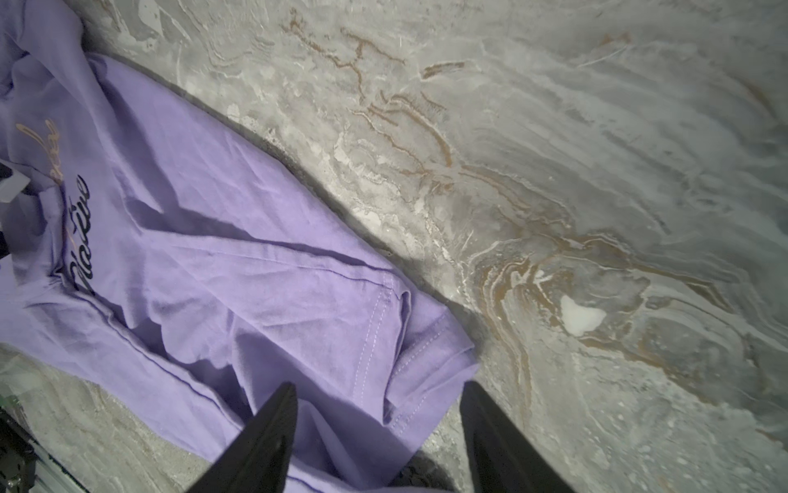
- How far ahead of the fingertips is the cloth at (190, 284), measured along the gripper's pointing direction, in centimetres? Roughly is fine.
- approx. 13 cm
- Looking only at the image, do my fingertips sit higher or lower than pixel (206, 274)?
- lower
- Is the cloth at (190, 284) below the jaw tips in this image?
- no
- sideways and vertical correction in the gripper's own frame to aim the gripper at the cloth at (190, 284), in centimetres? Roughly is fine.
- left by 16 cm and down by 4 cm
